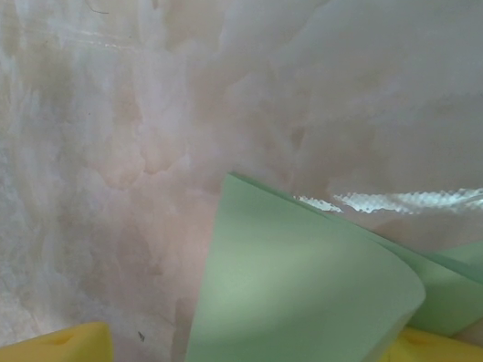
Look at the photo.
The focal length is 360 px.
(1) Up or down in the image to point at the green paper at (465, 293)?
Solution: That's a move up.
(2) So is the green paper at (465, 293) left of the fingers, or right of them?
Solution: Going by the photo, right.
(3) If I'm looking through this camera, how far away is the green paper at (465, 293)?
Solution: Its depth is about 77 mm.
